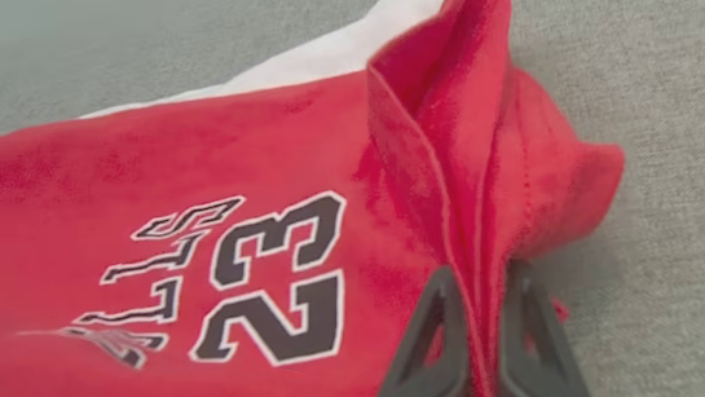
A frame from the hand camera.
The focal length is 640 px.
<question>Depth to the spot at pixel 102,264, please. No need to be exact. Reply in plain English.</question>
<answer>The camera is 163 mm from the spot at pixel 102,264.</answer>
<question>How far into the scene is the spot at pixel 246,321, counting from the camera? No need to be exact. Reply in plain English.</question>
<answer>Approximately 131 mm.</answer>
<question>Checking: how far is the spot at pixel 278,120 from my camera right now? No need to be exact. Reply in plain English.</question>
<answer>The depth is 180 mm.</answer>
